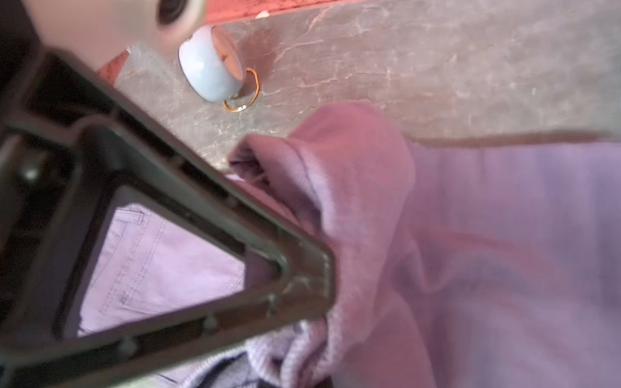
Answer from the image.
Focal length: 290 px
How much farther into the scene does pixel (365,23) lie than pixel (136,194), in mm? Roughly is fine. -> 317
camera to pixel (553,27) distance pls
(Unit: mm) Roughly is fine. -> 307
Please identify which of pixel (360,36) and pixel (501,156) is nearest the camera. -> pixel (501,156)
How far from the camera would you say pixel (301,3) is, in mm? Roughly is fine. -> 451
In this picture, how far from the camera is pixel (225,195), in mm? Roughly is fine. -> 68
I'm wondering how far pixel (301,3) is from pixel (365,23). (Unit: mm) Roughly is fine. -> 126
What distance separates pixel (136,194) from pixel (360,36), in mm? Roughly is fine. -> 383
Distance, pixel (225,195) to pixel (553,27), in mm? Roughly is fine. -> 386
